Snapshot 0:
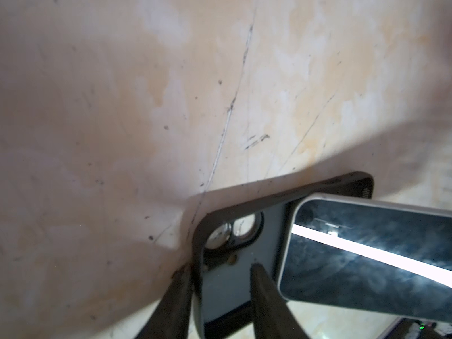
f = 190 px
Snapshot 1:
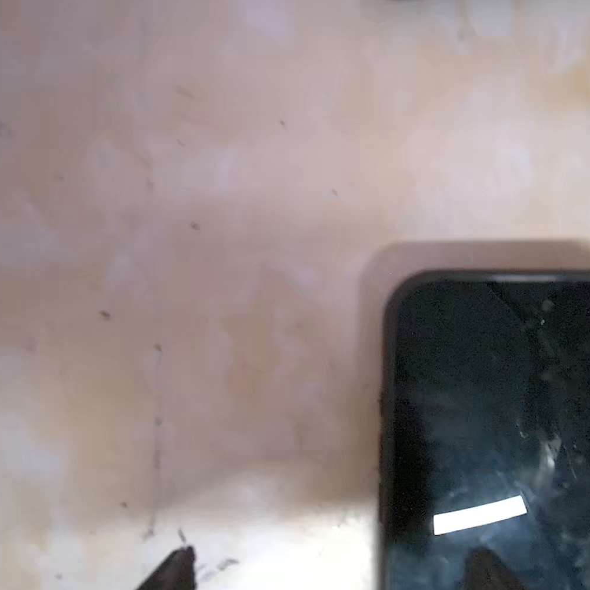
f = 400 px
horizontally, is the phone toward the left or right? Right.
